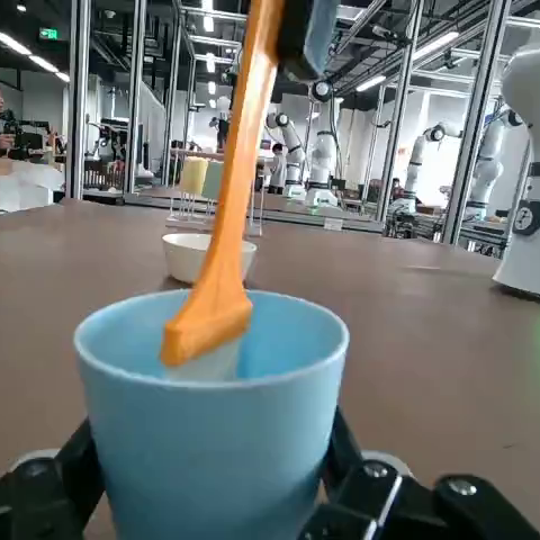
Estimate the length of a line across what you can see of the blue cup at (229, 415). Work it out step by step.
Actual size ≈ 6.1 cm
Opposite edges: (89, 415), (333, 415)
Apparent size = 333 - 89 = 244 px
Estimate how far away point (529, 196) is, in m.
0.689
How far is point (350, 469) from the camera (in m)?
0.105
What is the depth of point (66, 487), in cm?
10.5
